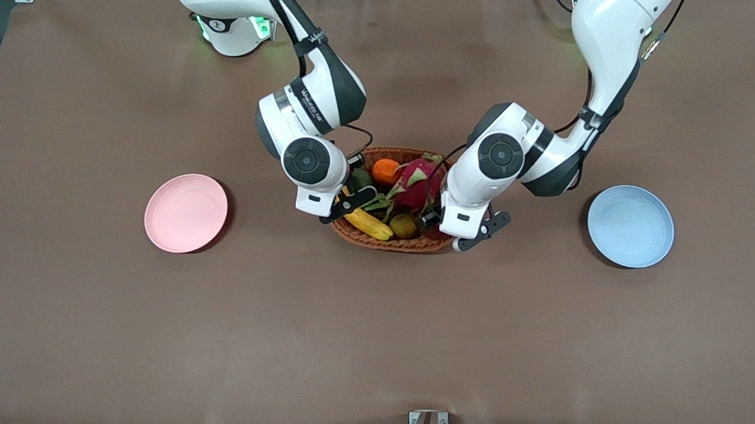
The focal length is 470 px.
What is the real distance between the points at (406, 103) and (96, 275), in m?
0.84
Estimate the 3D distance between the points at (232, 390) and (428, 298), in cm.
45.9
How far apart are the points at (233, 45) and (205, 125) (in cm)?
22.9
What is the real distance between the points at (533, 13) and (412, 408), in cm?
107.5
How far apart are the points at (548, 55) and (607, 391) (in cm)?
85.1
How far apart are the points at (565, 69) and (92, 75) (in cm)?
129.2
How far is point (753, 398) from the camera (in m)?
0.97
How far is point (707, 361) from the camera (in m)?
1.00
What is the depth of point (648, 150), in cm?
117.3
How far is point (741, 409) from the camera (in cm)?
96.1
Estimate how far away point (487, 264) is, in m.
1.07
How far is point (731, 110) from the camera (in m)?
1.21
